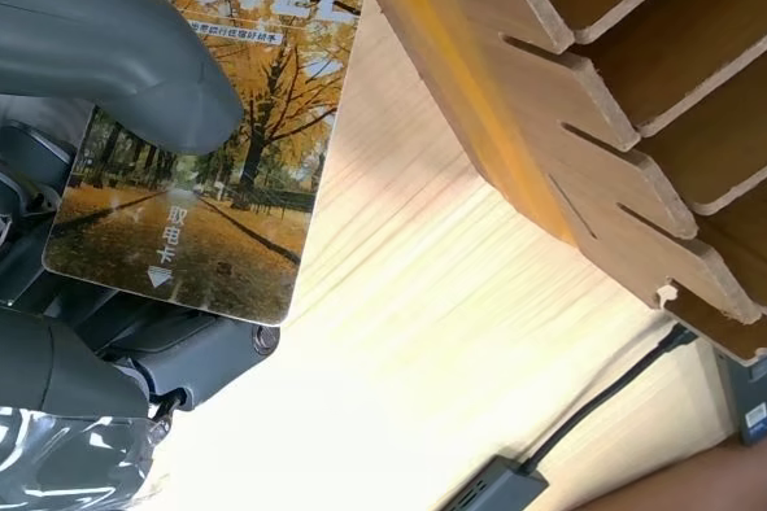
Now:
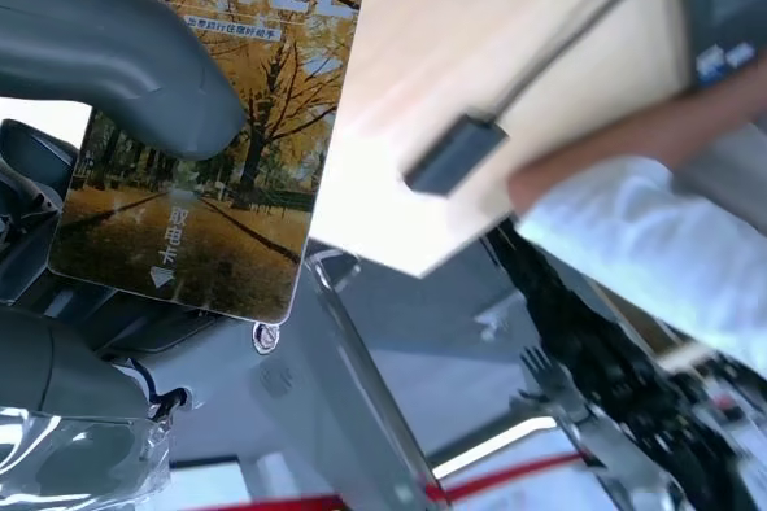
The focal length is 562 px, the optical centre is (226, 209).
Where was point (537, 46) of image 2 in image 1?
[574, 387]
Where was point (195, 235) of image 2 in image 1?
moved
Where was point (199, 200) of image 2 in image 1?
moved
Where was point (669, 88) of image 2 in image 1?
[715, 437]
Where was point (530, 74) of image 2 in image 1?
[567, 415]
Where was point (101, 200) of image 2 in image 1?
moved
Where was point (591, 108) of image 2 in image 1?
[633, 452]
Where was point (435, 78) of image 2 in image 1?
[467, 414]
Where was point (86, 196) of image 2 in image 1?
moved
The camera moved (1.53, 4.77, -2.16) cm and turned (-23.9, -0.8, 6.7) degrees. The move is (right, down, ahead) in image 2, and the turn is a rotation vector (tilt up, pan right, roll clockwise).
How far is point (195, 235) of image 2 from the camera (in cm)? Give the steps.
In image 1: it moved, so can't triangulate
Depth by eye ≈ 12.2 cm
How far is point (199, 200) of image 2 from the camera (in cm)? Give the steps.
In image 1: it moved, so can't triangulate
Depth by eye ≈ 12.2 cm
